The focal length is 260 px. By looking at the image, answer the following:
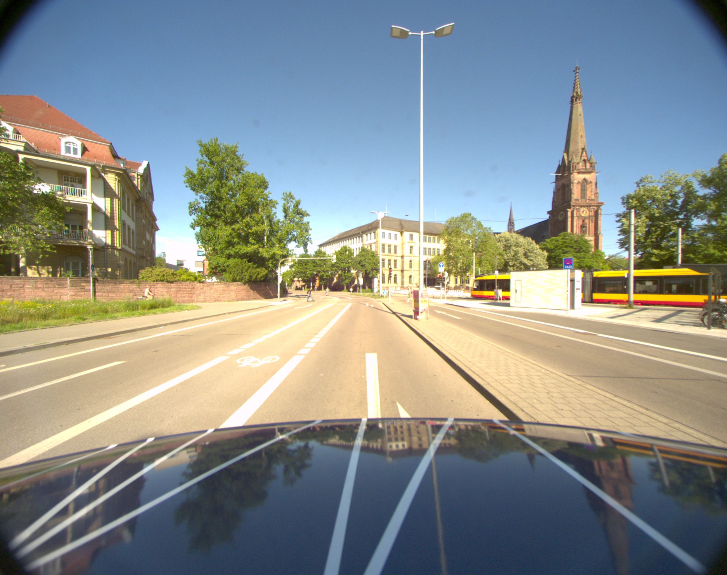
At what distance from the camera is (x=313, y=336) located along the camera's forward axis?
29.9 ft

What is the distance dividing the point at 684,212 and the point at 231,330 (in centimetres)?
6517

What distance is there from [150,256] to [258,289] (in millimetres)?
29422

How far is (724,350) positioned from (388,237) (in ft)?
241

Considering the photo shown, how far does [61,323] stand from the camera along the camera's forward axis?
11.0 m

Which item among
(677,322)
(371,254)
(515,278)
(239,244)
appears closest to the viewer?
(677,322)

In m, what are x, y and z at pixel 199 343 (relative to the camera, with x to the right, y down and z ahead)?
(-5.38, 1.73, 8.29)

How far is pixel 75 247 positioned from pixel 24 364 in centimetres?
3245

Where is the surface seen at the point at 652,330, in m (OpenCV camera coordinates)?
(11.27, 1.55, 10.01)

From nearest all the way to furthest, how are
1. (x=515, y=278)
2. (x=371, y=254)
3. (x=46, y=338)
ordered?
(x=46, y=338), (x=515, y=278), (x=371, y=254)

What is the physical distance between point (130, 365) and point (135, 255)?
42.4m

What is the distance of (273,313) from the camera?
17582 millimetres

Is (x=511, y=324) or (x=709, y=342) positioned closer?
(x=709, y=342)

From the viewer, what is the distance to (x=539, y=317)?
1398 centimetres

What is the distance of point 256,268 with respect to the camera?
32006 millimetres

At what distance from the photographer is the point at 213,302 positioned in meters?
27.5

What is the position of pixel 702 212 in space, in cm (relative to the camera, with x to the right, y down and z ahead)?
(5124, -1183, 3878)

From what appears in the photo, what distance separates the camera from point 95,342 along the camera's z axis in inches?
348

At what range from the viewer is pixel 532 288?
61.8 ft

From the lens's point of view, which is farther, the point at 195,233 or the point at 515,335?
the point at 195,233

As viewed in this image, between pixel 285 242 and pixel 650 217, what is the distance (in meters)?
58.0

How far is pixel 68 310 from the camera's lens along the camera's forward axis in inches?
482

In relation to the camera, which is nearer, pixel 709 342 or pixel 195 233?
pixel 709 342
